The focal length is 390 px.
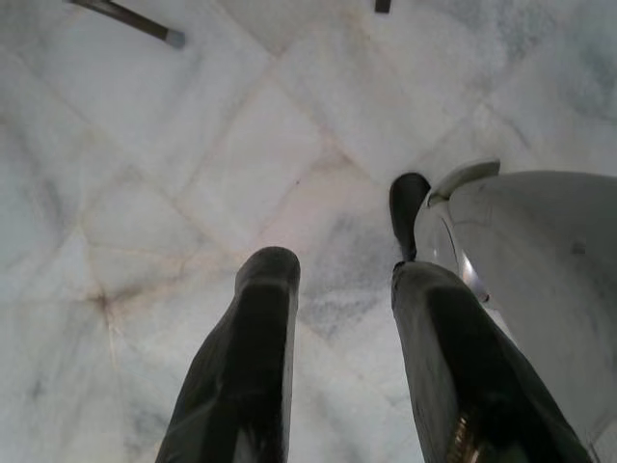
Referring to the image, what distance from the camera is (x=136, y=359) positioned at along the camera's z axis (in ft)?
2.317

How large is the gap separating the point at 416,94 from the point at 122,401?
0.739m

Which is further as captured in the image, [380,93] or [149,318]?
[149,318]

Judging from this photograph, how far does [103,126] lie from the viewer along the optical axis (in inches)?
26.17

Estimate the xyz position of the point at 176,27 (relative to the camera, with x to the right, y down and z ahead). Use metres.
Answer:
(-0.217, -0.336, 0.633)

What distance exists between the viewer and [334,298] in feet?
2.131

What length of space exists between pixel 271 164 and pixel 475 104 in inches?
13.06

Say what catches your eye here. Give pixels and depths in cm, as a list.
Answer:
- pale marble floor (193, 146): 65.1 cm

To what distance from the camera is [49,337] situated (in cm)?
72.1

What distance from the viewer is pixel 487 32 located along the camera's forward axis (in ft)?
1.936

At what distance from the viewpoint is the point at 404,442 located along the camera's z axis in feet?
2.185

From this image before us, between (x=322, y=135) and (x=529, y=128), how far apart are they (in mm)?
318

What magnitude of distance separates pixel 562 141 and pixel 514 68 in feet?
0.439

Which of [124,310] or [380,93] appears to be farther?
[124,310]

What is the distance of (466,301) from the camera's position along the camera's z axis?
7.3cm

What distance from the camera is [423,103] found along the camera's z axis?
607 millimetres

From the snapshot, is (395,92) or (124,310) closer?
(395,92)

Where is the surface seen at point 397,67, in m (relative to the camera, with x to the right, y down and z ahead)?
(0.135, -0.259, 0.605)
